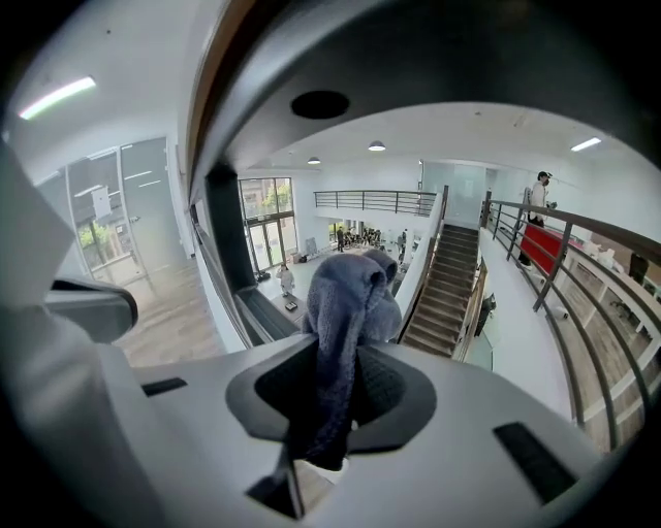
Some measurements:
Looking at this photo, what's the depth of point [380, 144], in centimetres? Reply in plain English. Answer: The distance between the lens and point [380, 144] is 393.3cm.
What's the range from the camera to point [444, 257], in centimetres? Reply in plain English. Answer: The distance between the lens and point [444, 257] is 400.1cm.
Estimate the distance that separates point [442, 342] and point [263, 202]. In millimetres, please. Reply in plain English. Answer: The distance of point [442, 342] from point [263, 202] is about 8368mm.
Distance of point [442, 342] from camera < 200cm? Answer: No.
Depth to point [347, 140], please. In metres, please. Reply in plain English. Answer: The camera sees point [347, 140] at a depth of 5.656m.
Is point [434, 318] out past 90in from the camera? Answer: Yes.
